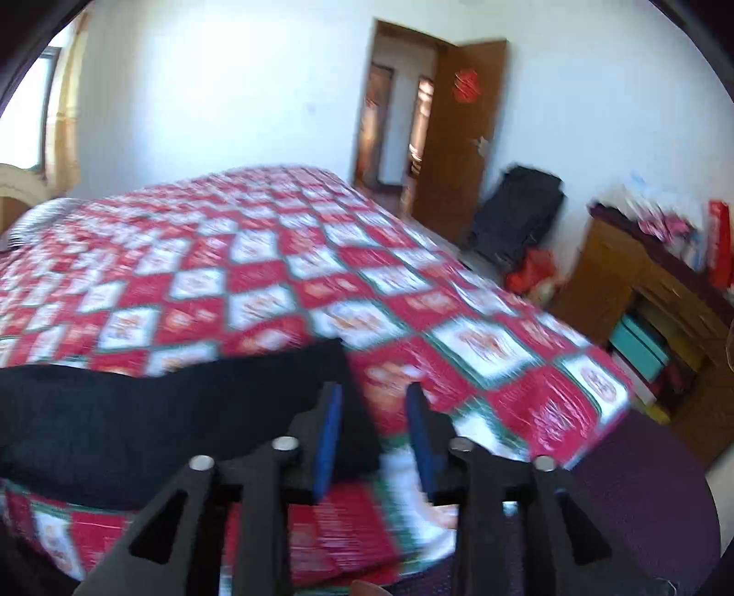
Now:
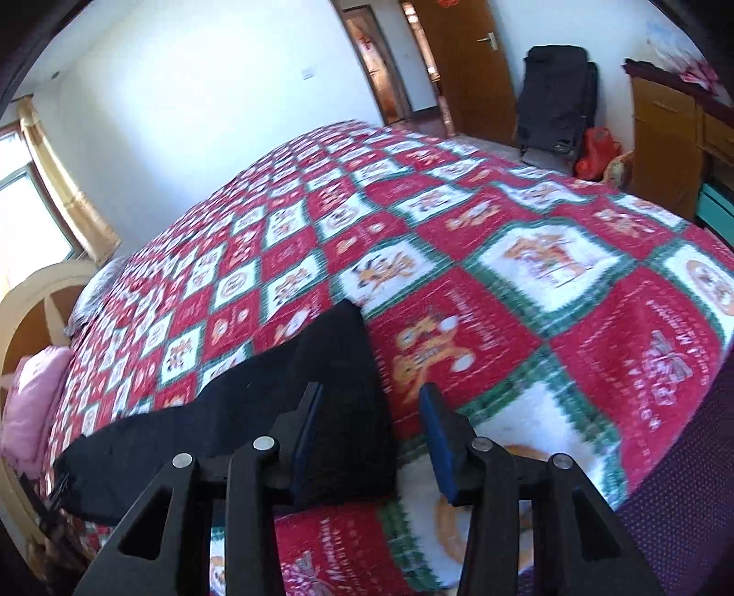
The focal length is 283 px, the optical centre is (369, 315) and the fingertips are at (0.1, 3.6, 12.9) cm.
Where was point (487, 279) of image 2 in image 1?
[441, 349]
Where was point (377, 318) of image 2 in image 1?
[352, 355]
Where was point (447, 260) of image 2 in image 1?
[409, 329]
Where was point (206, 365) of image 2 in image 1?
[159, 348]
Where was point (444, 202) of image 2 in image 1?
[408, 285]
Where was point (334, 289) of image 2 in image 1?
[309, 324]
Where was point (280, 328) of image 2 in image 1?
[249, 341]
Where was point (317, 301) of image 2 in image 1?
[292, 328]
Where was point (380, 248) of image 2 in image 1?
[351, 303]
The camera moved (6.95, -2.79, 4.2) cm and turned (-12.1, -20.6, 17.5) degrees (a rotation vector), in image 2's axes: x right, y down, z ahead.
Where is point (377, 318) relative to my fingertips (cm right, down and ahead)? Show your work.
Same point in image 1: (352, 355)
Lens distortion: small
Without the rotation = (352, 355) rotated by (12.1, 20.6, -17.5) degrees = (459, 283)
Disparity in x = 459 - 377 = 82 px
Pixels from centre = 459 - 369 = 90 px
Depth = (focal length * move right - pixels from centre * move ahead) / disparity = (283 * 6.95 - 90 * 4.2) / 82 = (1966.85 - 378) / 82 = 1588.85 / 82 = 19.4 cm
Right of the camera = (x - centre x) * depth / focal length = (377 - 369) * 19.4 / 283 = 0.5 cm
Down from the camera = (y - centre y) * depth / focal length = (318 - 315) * 19.4 / 283 = 0.2 cm
From the fingertips = (right, down, depth) - fingertips = (0.5, 0.2, 19.4) - (0.1, 3.6, 12.9) = (0.4, -3.4, 6.5) cm
If I closed now, would that point be between the fingertips? no
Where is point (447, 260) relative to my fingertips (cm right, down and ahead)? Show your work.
Same point in image 1: (409, 329)
Lens distortion: small
Without the rotation = (409, 329) rotated by (12.1, 20.6, -17.5) degrees = (517, 235)
Disparity in x = 517 - 447 = 70 px
Pixels from centre = 517 - 369 = 148 px
Depth = (focal length * move right - pixels from centre * move ahead) / disparity = (283 * 6.95 - 148 * 4.2) / 70 = (1966.85 - 621.6) / 70 = 1345.25 / 70 = 19.2 cm
Right of the camera: about 5.5 cm
Down from the camera: about -3.9 cm
From the fingertips = (right, down, depth) - fingertips = (5.5, -3.9, 19.2) - (0.1, 3.6, 12.9) = (5.4, -7.5, 6.3) cm
If I closed now, would that point be between the fingertips? no
